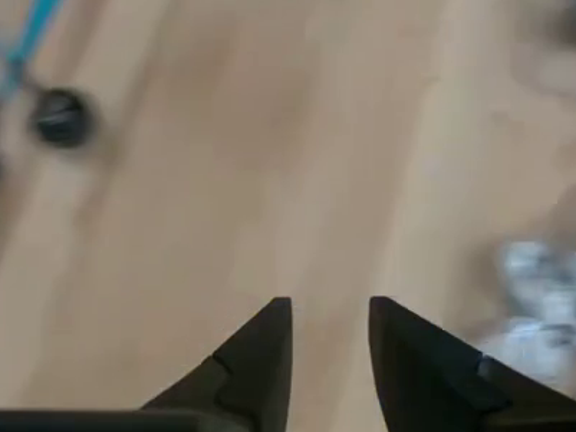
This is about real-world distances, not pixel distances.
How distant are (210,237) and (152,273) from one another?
0.04 meters

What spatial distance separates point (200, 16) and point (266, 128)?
97mm

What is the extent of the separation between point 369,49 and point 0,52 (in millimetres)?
259

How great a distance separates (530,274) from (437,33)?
18.4cm

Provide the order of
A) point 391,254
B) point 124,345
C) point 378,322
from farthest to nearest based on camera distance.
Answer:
point 391,254, point 124,345, point 378,322

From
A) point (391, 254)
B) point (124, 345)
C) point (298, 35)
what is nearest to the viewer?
point (124, 345)

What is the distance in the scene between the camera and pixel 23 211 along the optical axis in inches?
11.81

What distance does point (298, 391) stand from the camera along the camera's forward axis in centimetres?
28.6

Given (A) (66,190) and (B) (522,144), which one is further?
(B) (522,144)

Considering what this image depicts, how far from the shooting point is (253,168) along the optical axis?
0.32 metres

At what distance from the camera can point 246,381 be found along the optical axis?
2.56 inches

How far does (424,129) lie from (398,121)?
1.9 cm

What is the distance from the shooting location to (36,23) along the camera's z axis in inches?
13.00

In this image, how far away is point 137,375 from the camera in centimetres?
28.2

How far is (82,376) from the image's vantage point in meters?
0.28

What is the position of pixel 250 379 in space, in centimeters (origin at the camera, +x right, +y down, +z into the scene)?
(-0.5, 2.3, 6.6)

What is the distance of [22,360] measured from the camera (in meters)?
0.28

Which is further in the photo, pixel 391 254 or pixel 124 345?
pixel 391 254

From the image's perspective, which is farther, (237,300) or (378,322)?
(237,300)

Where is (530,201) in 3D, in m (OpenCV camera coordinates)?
(0.168, -0.010, 0.323)

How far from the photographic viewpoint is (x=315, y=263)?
0.998 ft

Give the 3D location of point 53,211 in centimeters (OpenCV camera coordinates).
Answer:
(-15.3, -0.3, 30.1)

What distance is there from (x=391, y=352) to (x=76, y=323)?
25.4 cm
